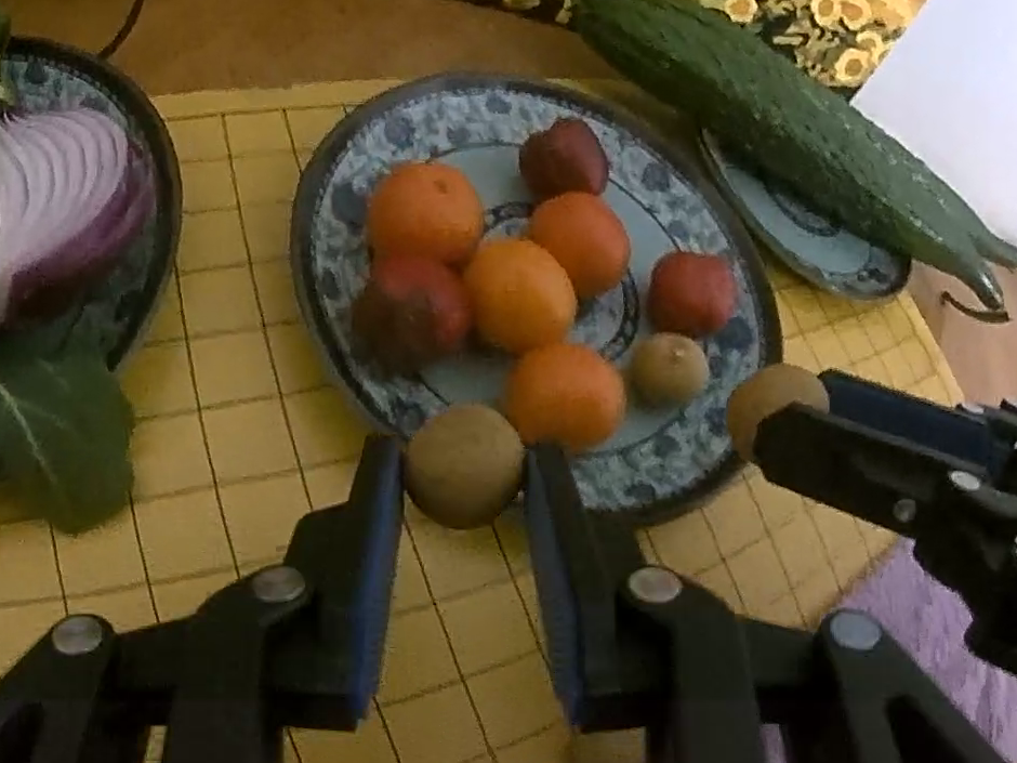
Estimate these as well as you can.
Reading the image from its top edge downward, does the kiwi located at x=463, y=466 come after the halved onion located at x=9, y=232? yes
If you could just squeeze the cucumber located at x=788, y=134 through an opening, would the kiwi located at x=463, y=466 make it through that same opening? yes
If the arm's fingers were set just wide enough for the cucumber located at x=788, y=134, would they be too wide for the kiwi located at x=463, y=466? yes
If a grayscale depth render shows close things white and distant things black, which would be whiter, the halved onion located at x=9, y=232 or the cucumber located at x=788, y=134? the halved onion
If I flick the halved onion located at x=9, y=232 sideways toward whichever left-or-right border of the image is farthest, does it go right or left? right
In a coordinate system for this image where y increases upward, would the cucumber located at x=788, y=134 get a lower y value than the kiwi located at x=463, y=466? no
